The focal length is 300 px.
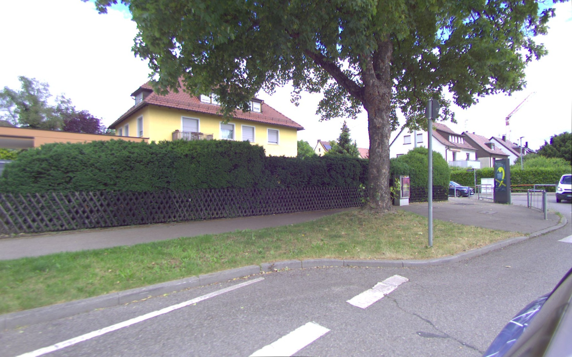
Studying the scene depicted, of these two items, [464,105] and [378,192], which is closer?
[378,192]

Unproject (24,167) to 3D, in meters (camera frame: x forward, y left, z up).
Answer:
(6.62, 5.76, 0.16)

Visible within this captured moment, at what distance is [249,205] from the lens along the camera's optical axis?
9.88 metres

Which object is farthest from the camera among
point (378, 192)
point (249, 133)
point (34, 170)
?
point (249, 133)

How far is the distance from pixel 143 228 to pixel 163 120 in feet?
53.1

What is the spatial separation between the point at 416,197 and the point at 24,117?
34002mm

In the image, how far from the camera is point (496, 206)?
1385 centimetres

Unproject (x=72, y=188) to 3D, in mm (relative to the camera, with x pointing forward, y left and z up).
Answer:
(7126, 5047, -308)

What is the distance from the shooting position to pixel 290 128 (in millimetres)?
30301

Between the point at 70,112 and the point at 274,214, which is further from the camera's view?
the point at 70,112

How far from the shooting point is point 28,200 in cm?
658

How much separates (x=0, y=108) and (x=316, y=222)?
111 feet

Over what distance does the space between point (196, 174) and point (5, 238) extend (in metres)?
4.38

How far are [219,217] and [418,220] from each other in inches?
236

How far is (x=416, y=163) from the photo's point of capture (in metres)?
16.4

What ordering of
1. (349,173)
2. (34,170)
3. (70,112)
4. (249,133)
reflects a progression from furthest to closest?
(70,112) > (249,133) > (349,173) > (34,170)

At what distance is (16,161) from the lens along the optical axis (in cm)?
667

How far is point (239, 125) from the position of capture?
2627cm

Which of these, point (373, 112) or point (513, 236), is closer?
point (513, 236)

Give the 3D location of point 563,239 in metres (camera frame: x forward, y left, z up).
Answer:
(7.26, -6.92, -1.53)

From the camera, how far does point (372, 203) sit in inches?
353

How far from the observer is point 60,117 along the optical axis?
1168 inches

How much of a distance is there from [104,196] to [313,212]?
22.1 ft
